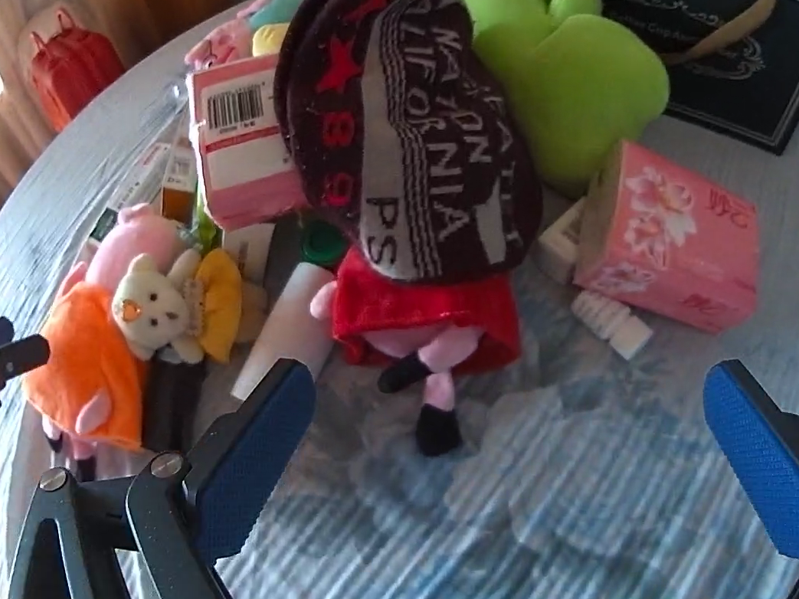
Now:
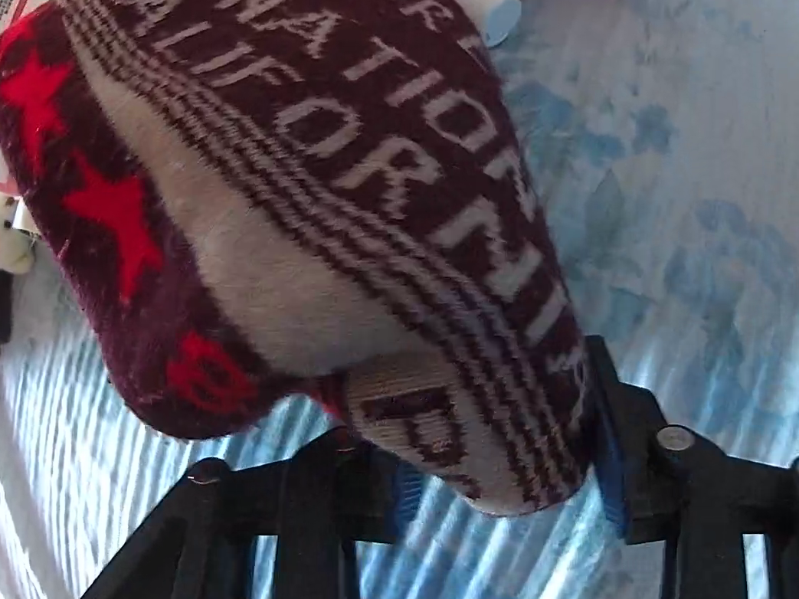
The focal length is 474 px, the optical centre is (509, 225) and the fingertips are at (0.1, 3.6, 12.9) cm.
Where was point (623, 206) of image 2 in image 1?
[692, 485]
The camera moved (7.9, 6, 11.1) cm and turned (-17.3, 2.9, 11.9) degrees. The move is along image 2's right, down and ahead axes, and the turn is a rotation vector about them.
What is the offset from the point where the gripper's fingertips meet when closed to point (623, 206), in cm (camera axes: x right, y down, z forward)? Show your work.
Same point in image 1: (692, 485)
Lens distortion: too large to triangulate
Depth by eye ≈ 16.4 cm
Right of the camera = (x − centre x) × depth / focal length = (623 − 509) × 16.4 / 474 = 3.9 cm
Down from the camera = (y − centre y) × depth / focal length = (206 − 225) × 16.4 / 474 = -0.7 cm
Offset = (right, down, depth) − fingertips = (3.9, -0.7, 16.4) − (0.1, 3.6, 12.9) = (3.8, -4.3, 3.5) cm
Between the fingers? no
